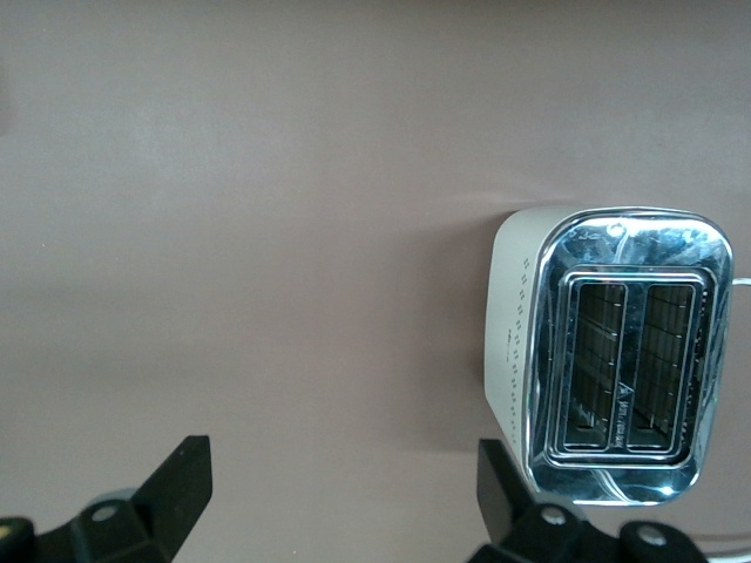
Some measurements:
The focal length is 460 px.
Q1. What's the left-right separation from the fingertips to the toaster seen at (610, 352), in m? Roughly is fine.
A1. That's 0.20 metres to the right.

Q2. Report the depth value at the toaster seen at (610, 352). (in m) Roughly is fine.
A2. I'd estimate 0.36 metres.

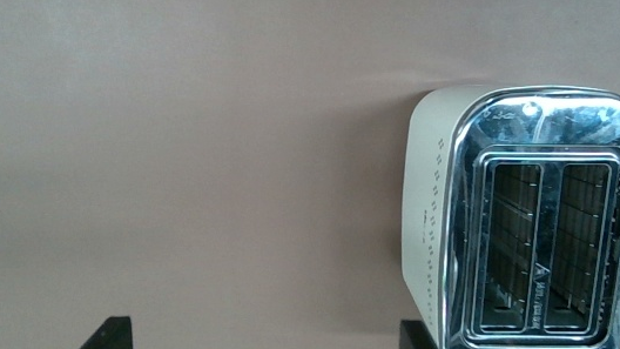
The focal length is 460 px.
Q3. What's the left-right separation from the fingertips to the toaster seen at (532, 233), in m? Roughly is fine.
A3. That's 0.19 metres to the right.

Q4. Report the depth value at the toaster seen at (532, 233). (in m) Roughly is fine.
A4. I'd estimate 0.35 metres.

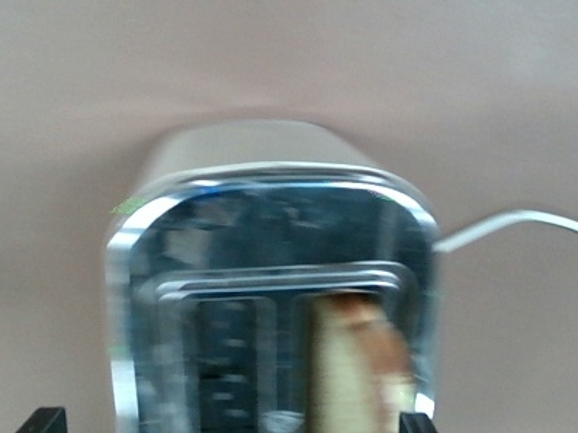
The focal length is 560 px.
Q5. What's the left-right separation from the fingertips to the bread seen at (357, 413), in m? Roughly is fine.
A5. That's 0.05 metres to the right.

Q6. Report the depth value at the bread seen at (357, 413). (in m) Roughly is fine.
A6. I'd estimate 0.25 metres.

